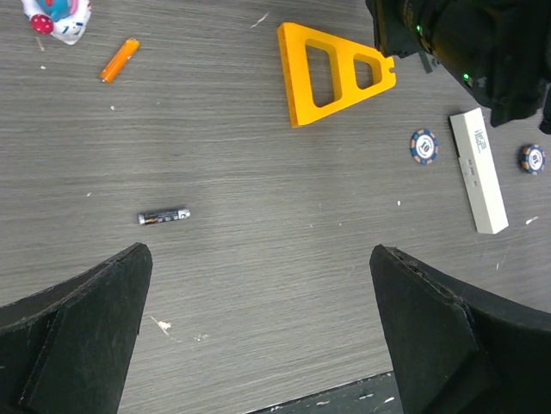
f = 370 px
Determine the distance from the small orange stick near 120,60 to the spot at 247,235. 7.2 inches.
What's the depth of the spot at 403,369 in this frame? 4.7 inches.
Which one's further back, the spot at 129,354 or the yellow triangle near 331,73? The yellow triangle near 331,73.
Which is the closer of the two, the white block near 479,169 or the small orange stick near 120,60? The small orange stick.
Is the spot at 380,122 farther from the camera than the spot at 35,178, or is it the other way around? The spot at 380,122.
